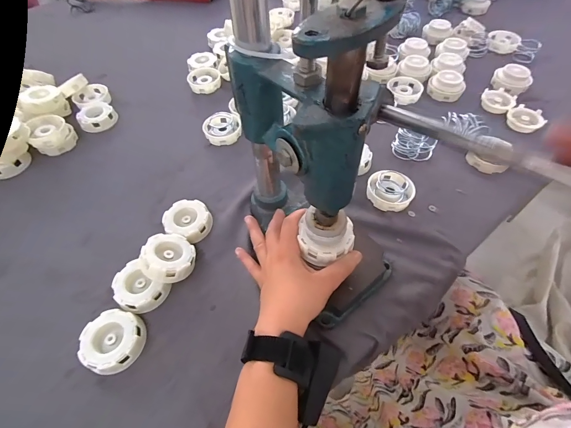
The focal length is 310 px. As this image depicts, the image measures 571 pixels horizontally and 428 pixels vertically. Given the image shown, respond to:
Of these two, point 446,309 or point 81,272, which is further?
point 446,309

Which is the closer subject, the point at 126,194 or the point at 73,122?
the point at 126,194

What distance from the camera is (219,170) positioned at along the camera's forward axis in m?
0.51

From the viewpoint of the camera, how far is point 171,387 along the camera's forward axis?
326mm

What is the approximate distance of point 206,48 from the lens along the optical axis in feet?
2.33

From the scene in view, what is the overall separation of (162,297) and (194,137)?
1.003ft

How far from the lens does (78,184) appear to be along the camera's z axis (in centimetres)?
49.3

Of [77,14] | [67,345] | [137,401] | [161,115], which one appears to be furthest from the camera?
[77,14]

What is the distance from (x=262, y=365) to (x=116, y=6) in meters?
1.06

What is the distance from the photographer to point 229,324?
1.223 ft

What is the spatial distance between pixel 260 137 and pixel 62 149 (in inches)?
16.87

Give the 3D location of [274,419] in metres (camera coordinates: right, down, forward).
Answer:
(-0.008, 0.158, 0.238)

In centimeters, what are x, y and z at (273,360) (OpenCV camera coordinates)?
(-1.0, 12.3, 25.9)

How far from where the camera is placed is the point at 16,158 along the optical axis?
50.7cm

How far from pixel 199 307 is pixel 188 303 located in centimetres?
1.4

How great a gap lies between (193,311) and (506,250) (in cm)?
101.4

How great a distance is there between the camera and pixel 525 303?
75.0cm

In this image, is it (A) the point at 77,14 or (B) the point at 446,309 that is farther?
(A) the point at 77,14

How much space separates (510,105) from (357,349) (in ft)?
1.74

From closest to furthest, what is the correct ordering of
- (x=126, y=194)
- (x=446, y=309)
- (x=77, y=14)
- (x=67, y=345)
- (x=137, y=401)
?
(x=137, y=401), (x=67, y=345), (x=126, y=194), (x=446, y=309), (x=77, y=14)

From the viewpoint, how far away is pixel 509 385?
1.310ft

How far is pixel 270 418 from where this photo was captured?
0.24 metres

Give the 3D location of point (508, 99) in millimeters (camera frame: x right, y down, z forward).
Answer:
(417, -214, 579)
